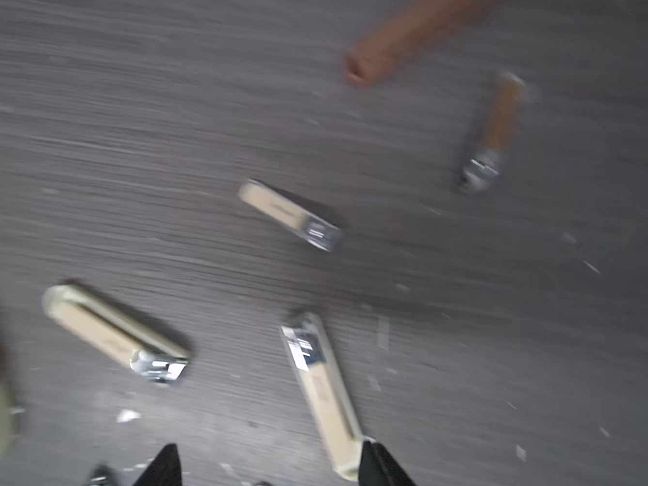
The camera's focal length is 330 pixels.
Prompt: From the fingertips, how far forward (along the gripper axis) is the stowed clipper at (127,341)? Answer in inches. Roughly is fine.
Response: About 3in.

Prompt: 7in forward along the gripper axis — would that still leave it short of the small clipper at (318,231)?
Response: No.

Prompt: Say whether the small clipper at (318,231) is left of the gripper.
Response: No.

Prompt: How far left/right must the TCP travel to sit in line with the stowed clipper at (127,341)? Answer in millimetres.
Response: Left by 89mm.

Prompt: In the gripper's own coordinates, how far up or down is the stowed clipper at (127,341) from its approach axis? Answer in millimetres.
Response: Down by 27mm.

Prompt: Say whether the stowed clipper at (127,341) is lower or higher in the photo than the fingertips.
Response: Higher.

